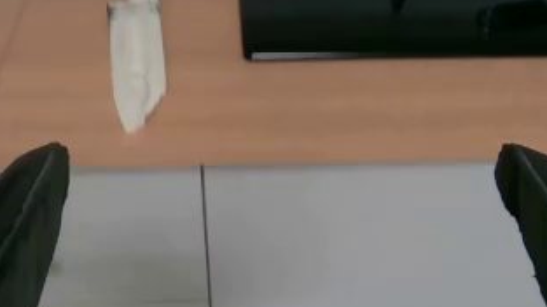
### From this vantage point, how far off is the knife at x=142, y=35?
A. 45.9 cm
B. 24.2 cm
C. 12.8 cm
A.

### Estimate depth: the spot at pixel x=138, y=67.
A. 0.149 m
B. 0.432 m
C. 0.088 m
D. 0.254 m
B.

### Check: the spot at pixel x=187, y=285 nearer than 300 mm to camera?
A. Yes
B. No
B.

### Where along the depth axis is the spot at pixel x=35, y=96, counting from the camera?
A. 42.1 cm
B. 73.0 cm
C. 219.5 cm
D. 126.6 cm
A.

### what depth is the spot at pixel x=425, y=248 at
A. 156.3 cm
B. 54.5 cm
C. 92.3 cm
B.

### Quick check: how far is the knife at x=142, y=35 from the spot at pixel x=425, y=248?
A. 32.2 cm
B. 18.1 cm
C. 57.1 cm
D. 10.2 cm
A.

